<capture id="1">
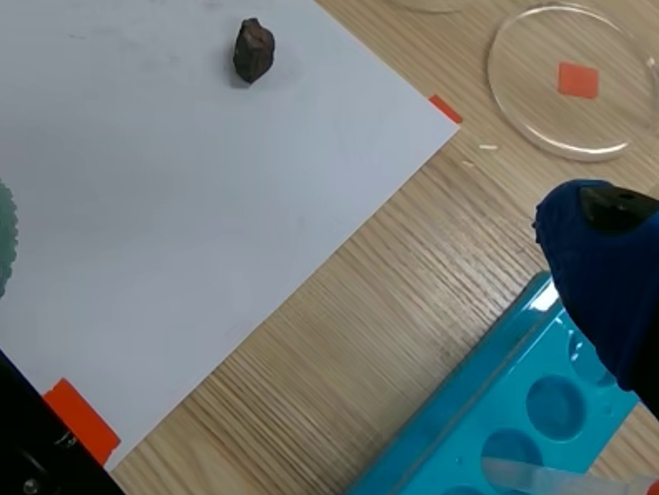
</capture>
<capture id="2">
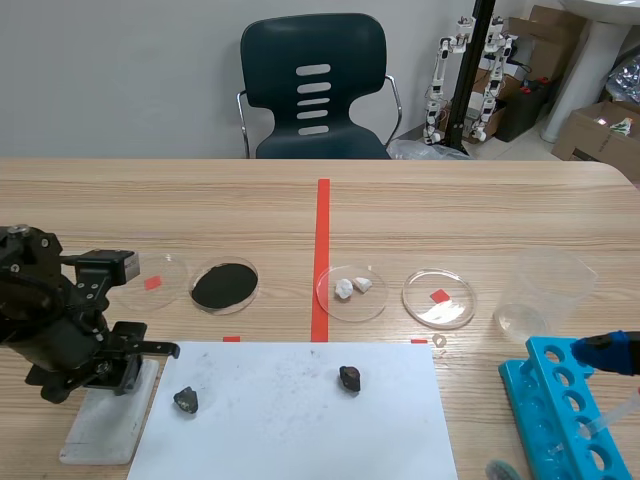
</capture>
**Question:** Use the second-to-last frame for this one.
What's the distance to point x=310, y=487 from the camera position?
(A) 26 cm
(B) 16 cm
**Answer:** (A)

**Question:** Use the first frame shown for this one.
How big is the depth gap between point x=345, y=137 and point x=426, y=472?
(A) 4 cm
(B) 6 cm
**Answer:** (B)

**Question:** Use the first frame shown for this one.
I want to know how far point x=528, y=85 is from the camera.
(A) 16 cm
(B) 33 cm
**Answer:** (B)

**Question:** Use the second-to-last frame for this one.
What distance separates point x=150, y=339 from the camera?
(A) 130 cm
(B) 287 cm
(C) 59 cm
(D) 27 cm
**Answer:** (D)

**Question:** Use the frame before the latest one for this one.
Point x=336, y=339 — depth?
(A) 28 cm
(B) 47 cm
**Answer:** (A)

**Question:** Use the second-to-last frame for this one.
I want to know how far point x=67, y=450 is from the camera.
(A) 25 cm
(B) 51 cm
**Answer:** (A)

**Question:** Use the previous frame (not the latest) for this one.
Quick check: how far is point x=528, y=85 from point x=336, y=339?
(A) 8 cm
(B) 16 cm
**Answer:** (B)

